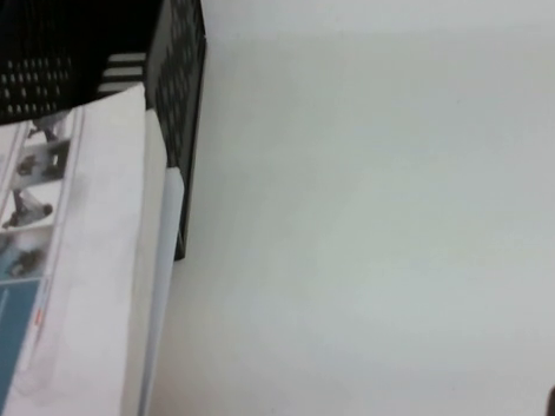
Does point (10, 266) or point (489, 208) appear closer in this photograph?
point (10, 266)

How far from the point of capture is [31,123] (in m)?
0.313

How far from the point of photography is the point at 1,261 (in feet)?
0.819

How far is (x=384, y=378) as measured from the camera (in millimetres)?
320

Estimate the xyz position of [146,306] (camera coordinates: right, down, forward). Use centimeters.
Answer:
(-4.5, 3.4, 24.7)

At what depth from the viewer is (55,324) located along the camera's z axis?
0.734ft

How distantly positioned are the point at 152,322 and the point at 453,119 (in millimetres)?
289

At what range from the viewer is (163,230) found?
0.297 m

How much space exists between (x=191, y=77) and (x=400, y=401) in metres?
0.266

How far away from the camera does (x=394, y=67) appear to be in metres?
0.533

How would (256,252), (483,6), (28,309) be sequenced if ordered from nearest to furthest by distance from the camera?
(28,309) < (256,252) < (483,6)

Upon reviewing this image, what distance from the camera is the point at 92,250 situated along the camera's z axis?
249 millimetres

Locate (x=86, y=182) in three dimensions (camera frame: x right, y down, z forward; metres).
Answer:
(-0.072, -0.010, 0.278)

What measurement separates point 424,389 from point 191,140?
22.2 cm

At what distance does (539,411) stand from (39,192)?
226mm

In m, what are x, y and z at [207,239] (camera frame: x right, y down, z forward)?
(-0.038, 0.018, 0.397)

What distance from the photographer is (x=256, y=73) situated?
1.750ft

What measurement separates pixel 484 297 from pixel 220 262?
139mm

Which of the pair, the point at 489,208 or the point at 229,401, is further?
the point at 489,208

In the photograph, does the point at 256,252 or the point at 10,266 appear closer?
the point at 10,266

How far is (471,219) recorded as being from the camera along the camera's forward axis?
0.401 meters

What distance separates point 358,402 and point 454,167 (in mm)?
184

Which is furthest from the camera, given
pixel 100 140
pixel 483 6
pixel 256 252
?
pixel 483 6
